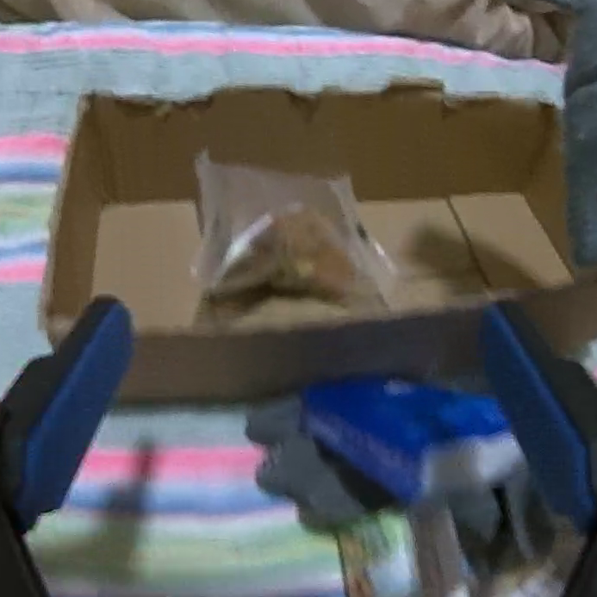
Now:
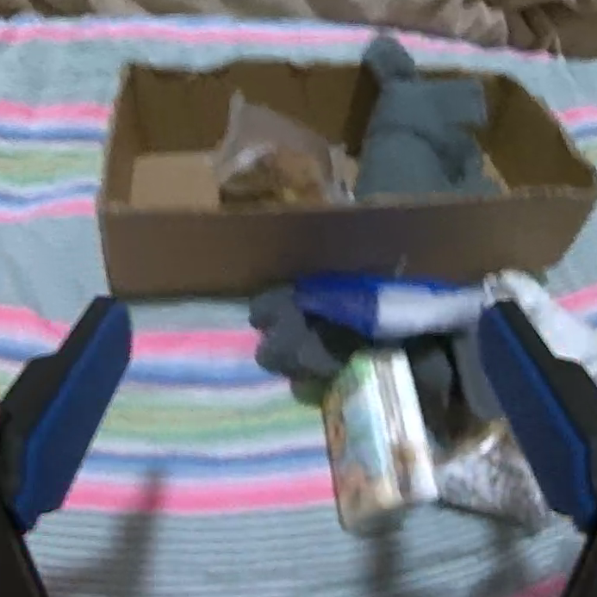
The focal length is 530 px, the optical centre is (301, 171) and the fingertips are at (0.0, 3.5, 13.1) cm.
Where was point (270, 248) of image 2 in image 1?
[270, 354]
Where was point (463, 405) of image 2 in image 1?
[511, 544]
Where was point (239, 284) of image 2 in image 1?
[230, 393]
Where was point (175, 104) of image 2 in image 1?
[147, 143]
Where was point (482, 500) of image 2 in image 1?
out of view
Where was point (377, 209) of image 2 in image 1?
[417, 318]
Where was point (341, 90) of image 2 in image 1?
[356, 122]
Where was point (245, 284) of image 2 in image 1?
[238, 393]
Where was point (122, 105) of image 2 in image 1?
[79, 150]
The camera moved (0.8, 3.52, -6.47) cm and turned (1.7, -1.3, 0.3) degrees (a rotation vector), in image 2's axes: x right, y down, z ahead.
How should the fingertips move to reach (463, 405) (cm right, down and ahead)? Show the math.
In image 1: (511, 544)
Lens distortion: too large to triangulate
Depth ≈ 20.4 cm
Right of the camera ≈ 7.0 cm
Down from the camera ≈ 10.1 cm
From the fingertips = (right, down, depth) - fingertips = (7.0, 10.1, 20.4) - (0.0, 3.5, 13.1) = (7.0, 6.6, 7.3) cm
Would closing now pinch that exact spot? no
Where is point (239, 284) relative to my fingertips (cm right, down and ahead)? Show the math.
In image 1: (230, 393)
Lens distortion: too large to triangulate
Depth ≈ 25.2 cm
Right of the camera = (x - centre x) × depth / focal length = (239 - 301) × 25.2 / 530 = -2.9 cm
Down from the camera = (y - centre y) × depth / focal length = (284 - 171) × 25.2 / 530 = 5.4 cm
From the fingertips = (right, down, depth) - fingertips = (-2.9, 5.4, 25.2) - (0.0, 3.5, 13.1) = (-2.9, 1.9, 12.1) cm
Would closing now pinch that exact spot? no
